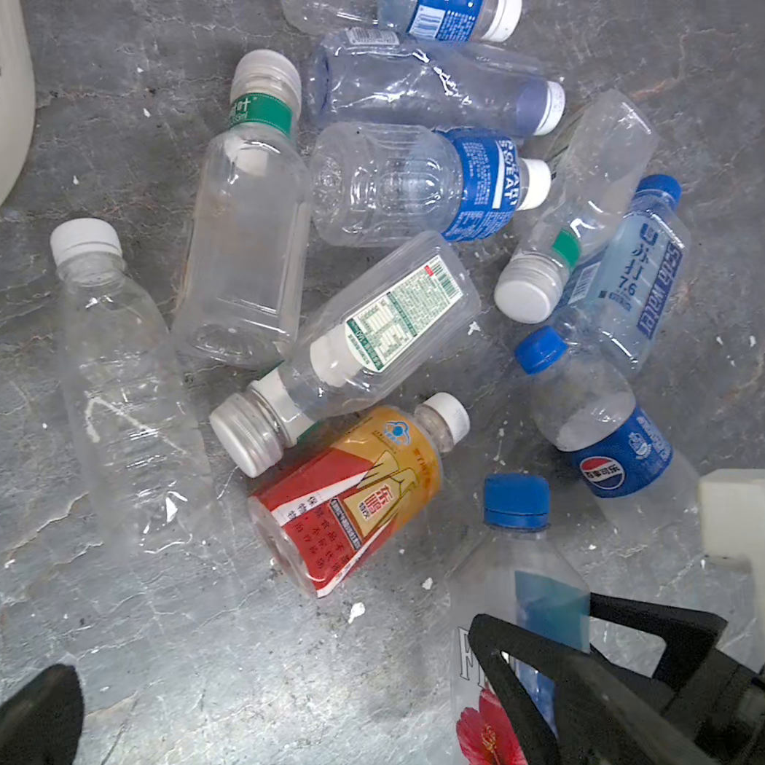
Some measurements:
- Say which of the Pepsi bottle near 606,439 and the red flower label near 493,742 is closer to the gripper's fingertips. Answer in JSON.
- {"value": "red flower label"}
